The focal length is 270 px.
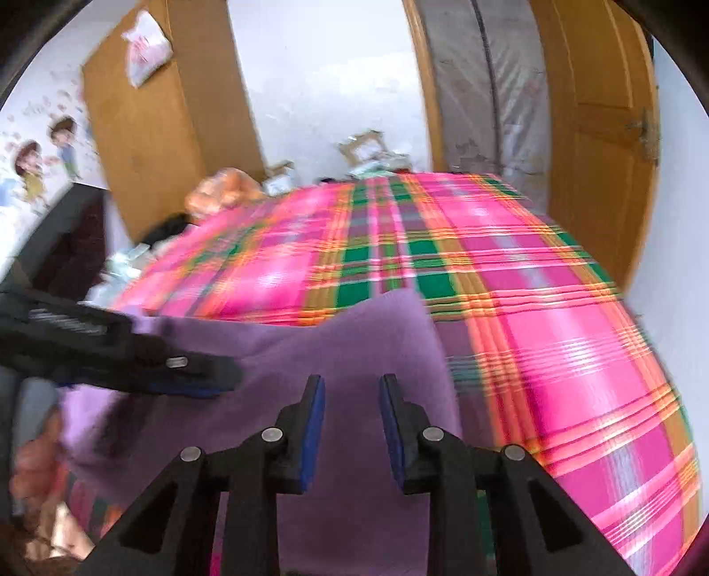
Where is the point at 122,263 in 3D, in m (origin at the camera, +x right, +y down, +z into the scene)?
(-0.808, -0.168, 0.693)

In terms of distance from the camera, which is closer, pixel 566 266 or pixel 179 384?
pixel 179 384

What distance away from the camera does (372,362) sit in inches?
5.68

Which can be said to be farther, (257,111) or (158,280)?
(257,111)

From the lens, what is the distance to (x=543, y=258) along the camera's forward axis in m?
0.237

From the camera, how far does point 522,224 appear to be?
301 mm

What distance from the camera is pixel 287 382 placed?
153mm

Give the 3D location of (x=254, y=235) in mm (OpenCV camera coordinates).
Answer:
(-163, -126, 421)

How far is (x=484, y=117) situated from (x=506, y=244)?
5.082ft

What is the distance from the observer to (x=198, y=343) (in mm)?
205

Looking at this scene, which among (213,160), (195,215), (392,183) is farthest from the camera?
(213,160)

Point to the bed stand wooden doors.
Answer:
(594, 110)

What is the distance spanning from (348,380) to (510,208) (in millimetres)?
379

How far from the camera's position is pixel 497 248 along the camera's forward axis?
10.43 inches

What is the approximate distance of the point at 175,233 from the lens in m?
0.811

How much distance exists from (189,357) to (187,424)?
6.0 cm

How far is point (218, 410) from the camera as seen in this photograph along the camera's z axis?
0.483ft

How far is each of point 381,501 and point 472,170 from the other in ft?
5.933
